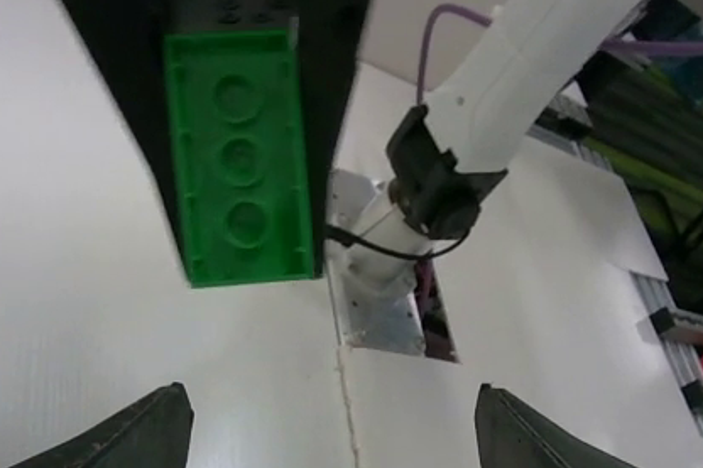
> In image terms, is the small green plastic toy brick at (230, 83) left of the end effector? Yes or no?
Yes
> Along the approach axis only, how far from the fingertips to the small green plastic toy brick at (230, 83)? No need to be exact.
3 in more.
